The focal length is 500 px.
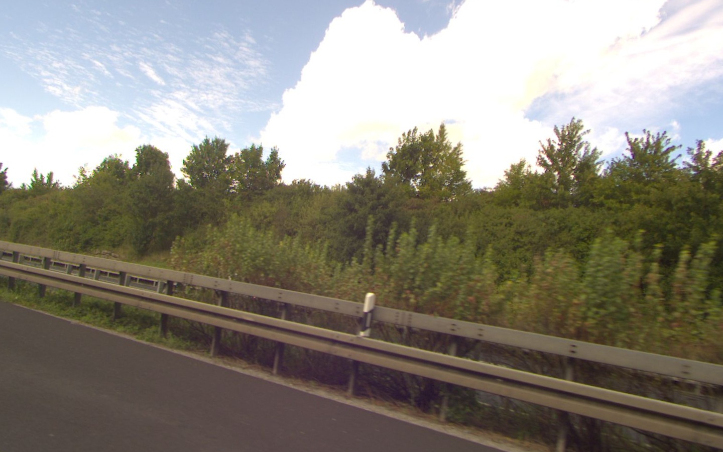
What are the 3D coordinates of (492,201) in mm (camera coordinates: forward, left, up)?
(36095, -9261, 1635)

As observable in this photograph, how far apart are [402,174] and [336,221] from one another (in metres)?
8.83

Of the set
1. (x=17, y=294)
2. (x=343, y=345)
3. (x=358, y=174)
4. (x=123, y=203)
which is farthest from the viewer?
(x=123, y=203)

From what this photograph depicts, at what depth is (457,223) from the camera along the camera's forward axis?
107 feet

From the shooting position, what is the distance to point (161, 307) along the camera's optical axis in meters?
8.14

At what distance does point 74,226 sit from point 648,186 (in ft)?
173

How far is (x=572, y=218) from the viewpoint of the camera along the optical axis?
28.0 m

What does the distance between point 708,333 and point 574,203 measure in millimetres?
25350

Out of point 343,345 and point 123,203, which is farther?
point 123,203

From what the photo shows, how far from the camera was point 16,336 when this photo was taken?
21.5ft

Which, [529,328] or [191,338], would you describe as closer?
[529,328]

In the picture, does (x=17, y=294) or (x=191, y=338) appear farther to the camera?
(x=17, y=294)

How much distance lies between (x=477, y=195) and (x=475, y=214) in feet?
8.95

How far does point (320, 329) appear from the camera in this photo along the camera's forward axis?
664 cm

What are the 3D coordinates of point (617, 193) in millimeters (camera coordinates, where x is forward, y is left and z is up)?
(30507, -15043, 1787)

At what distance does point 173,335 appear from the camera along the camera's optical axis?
8870 mm

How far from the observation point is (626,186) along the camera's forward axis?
28.4 m

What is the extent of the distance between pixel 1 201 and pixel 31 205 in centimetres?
798

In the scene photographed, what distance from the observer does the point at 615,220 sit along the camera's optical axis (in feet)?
87.4

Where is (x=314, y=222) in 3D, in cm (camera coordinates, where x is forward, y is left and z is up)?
(3703, 359, 24)

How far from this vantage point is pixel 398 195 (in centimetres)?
3050

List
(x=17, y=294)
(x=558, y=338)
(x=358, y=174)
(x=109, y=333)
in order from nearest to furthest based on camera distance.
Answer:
(x=558, y=338), (x=109, y=333), (x=17, y=294), (x=358, y=174)

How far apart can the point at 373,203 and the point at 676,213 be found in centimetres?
1486
